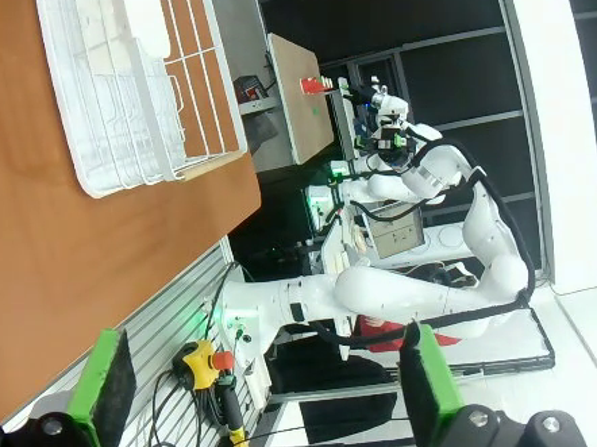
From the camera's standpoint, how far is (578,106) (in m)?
4.108

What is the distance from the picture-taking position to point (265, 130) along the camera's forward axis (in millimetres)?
2753

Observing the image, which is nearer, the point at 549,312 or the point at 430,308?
the point at 430,308

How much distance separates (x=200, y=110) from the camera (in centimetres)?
101.2

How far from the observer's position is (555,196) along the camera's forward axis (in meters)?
4.414

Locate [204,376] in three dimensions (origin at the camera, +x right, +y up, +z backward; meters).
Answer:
(-0.175, -0.293, -0.891)

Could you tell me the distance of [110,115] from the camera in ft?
2.214

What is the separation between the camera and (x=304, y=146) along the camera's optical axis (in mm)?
2241

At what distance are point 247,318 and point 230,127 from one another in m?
0.458

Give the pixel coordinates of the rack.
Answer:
(120, 74)

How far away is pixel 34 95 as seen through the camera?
20.56 inches

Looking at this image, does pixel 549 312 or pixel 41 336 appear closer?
pixel 41 336

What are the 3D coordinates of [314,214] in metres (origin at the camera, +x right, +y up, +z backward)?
(0.072, 0.043, -2.244)

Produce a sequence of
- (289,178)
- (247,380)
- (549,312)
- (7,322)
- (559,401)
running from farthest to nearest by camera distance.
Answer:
(549,312) > (559,401) > (289,178) > (247,380) > (7,322)

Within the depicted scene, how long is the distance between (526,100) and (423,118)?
108.9 centimetres

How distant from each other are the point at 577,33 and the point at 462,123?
5.116 ft

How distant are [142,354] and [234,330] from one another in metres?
0.333

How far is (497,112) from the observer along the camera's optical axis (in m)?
4.625
